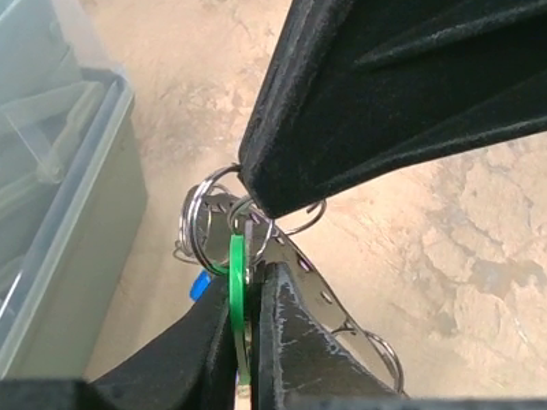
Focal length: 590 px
Measure the straight-line distance from the surface at column 401, row 325 to the surface at column 319, row 123. Measure in inches. No need to be exact. Digits only.

11

At what distance from the camera does the surface at column 539, row 305 appear in inches? No need to be exact. Digits only.

14

Compared with the surface at column 390, row 216, is the surface at column 241, row 287 farther from the camera?

No

